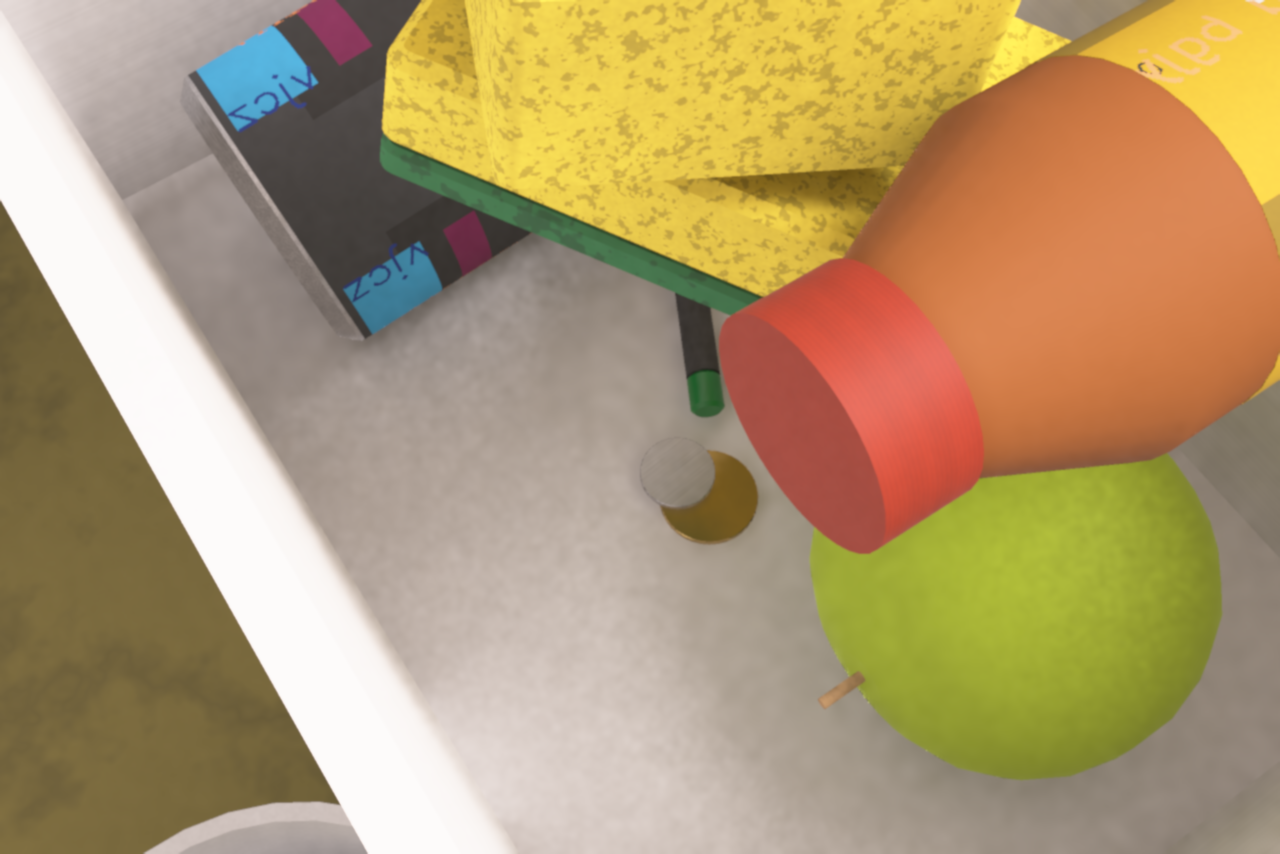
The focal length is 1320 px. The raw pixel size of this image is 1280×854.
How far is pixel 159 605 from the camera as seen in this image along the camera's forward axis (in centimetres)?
32.2

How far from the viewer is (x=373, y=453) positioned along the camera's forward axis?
0.335m

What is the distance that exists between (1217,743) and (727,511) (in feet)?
0.409

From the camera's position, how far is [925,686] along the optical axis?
0.250 m

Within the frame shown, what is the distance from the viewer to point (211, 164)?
0.372 meters

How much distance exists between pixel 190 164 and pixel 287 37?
0.089 meters

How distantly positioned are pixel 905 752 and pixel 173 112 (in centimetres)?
24.9

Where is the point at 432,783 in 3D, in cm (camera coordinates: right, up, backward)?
(-1.7, -2.9, -10.6)

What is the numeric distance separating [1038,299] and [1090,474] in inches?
4.71

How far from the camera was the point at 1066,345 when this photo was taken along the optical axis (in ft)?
0.438

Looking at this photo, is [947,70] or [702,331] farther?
[702,331]

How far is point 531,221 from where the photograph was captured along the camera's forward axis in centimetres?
19.4

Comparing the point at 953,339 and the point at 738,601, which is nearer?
the point at 953,339

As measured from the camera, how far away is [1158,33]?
14.4 cm

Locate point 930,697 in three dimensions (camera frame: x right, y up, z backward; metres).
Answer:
(0.055, -0.051, -0.250)

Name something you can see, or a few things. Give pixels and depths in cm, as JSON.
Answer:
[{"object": "bottle", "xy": [1036, 280], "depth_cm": 13.3}]

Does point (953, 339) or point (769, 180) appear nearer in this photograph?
point (953, 339)

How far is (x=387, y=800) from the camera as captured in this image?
0.088 metres
